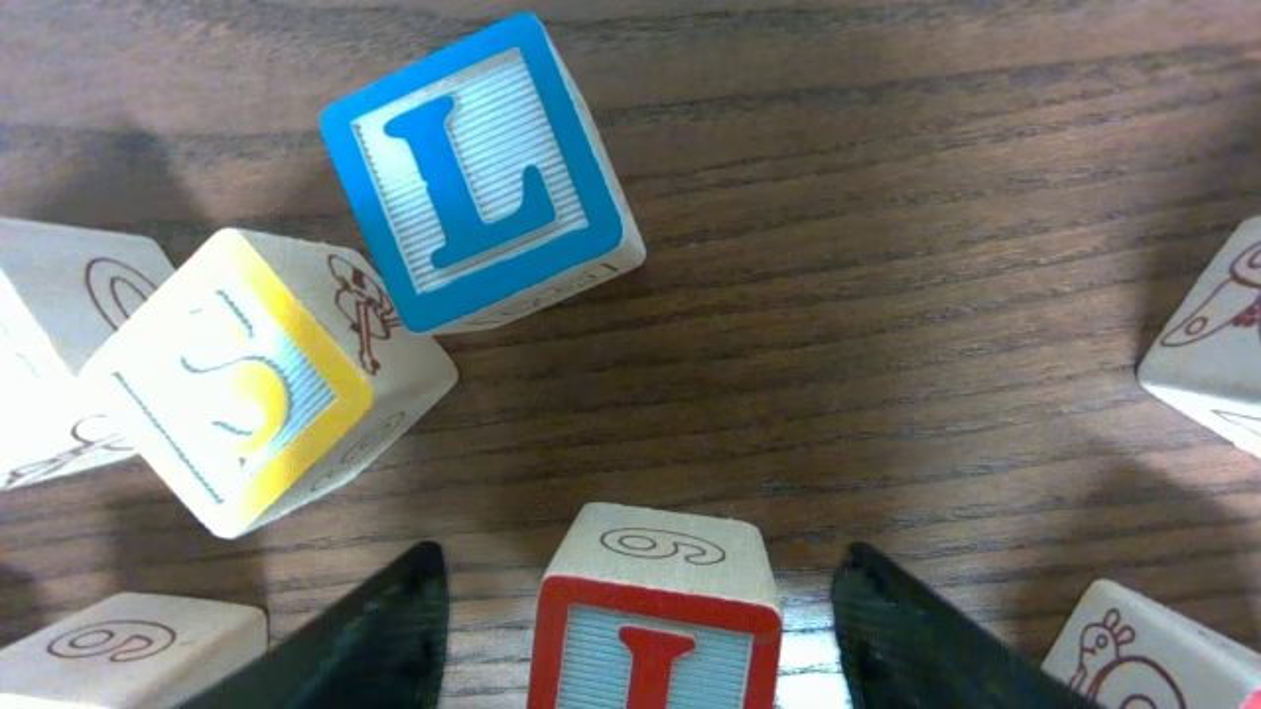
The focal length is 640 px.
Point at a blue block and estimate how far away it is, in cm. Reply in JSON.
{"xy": [469, 160], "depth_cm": 7.5}
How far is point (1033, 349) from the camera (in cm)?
10.0
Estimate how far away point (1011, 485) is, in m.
0.101
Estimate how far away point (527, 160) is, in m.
0.075
